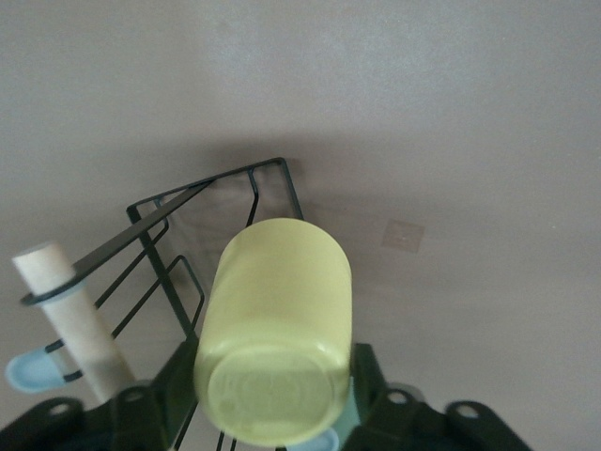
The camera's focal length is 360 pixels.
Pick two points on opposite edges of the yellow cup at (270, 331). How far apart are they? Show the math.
Real size ~ 5.7 cm
Edges: (203, 328), (350, 336)
Size in the image = sqrt((350 - 203)**2 + (336 - 328)**2) = 147 px
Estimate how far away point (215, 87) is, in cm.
26.2
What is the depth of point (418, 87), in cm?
25.5
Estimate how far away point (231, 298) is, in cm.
14.4
